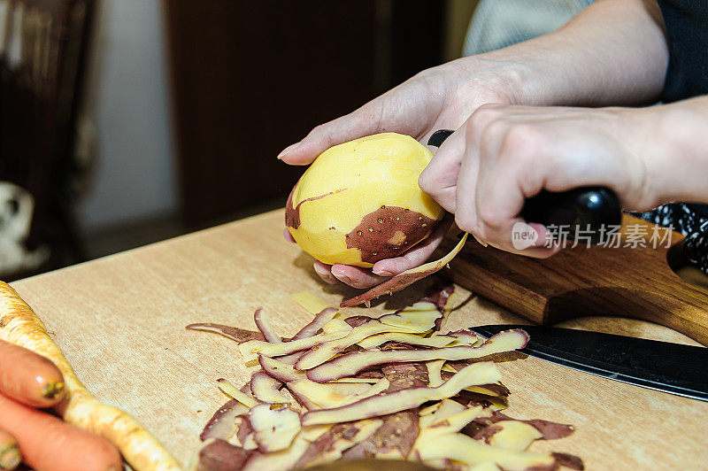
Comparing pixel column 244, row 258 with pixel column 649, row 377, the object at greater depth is pixel column 244, row 258.
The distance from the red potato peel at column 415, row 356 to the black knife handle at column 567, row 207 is 4.3 in.
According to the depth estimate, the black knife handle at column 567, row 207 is 18.3 in from the camera.
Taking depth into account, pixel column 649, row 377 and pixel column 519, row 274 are 4.2 in apart.
